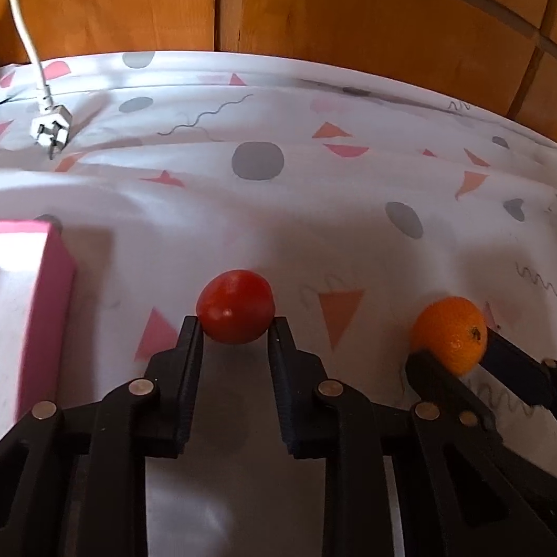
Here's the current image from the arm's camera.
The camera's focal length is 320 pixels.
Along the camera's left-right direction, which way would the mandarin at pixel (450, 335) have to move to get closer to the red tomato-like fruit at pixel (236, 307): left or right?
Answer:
Left.
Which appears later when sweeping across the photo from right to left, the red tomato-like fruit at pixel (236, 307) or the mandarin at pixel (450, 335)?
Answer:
The red tomato-like fruit.
